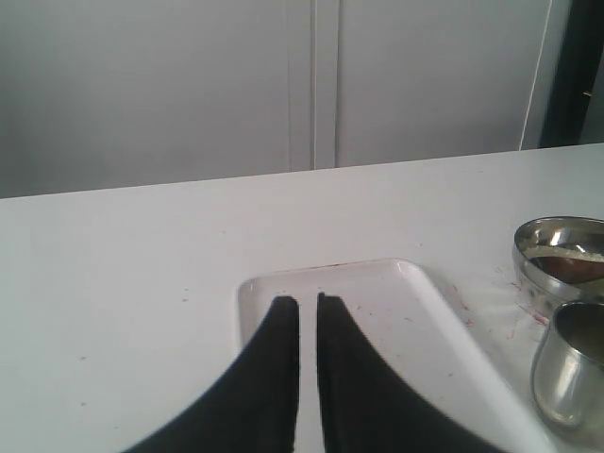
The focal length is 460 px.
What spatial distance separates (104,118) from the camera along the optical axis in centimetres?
87.7

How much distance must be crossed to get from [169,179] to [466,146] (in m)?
0.645

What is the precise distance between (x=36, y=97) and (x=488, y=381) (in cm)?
84.9

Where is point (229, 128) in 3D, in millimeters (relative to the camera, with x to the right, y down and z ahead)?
(-140, -152, 922)

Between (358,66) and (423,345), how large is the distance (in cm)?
64.3

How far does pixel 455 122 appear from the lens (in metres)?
1.001

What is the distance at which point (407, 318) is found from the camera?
1.419 ft

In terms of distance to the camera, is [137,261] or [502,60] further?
[502,60]

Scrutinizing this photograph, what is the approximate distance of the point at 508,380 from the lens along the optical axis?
37.3 cm

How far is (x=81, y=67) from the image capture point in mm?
831

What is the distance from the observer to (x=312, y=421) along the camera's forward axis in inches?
13.26

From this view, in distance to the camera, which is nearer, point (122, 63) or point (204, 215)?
point (204, 215)

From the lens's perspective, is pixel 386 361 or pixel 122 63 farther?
pixel 122 63

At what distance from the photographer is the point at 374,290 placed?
0.473m

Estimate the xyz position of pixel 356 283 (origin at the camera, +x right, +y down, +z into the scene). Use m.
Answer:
(0.058, 0.081, 0.482)

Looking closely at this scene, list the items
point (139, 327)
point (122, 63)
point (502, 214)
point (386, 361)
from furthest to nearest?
point (122, 63) > point (502, 214) > point (139, 327) > point (386, 361)

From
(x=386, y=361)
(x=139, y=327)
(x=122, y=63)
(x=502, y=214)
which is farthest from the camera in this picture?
(x=122, y=63)

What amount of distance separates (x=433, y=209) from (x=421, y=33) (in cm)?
43.5

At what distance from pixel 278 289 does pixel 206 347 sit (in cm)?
9.7

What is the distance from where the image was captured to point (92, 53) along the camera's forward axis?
825 mm

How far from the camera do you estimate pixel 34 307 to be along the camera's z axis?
0.473 m

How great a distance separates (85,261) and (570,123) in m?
1.000

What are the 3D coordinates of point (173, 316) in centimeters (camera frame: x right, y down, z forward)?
(-12.3, 10.8, 45.2)
